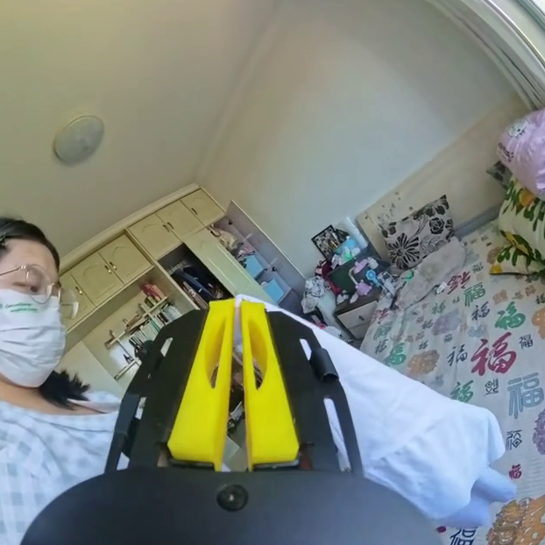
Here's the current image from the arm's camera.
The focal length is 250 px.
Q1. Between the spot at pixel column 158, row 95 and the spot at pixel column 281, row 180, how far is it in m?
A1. 1.49

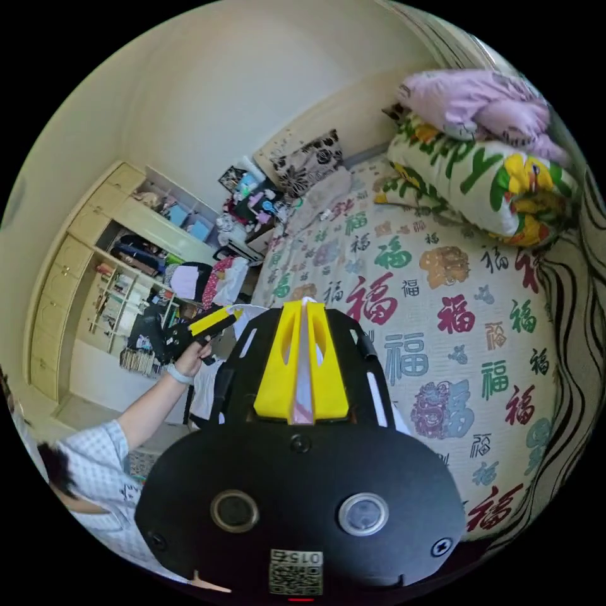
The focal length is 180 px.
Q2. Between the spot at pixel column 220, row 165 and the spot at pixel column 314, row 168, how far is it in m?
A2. 1.20

